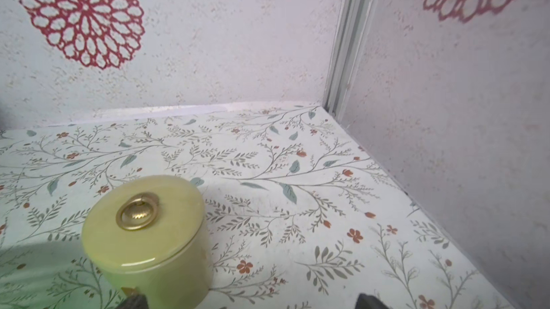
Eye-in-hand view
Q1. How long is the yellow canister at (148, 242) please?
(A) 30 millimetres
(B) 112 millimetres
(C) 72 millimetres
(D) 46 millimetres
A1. (B)

